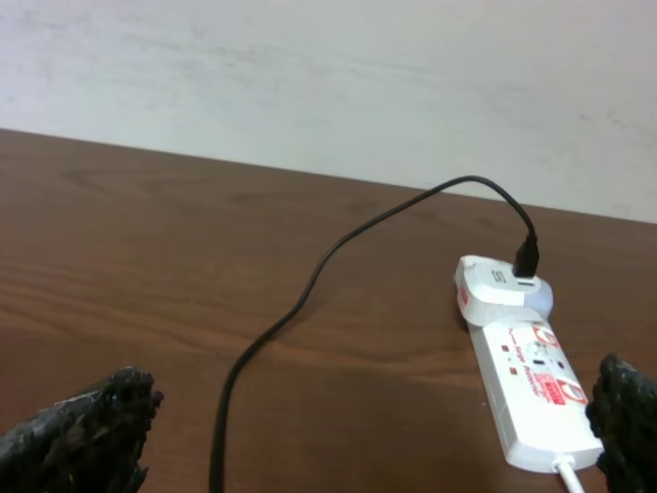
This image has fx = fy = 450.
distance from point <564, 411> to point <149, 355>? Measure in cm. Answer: 27.8 centimetres
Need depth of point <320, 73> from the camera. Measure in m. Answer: 0.553 metres
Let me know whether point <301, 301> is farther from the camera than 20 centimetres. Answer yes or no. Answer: yes
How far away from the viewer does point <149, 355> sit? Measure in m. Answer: 0.319 metres
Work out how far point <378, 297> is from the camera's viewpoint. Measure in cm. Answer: 39.8 centimetres
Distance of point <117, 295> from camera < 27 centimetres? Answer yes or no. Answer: no
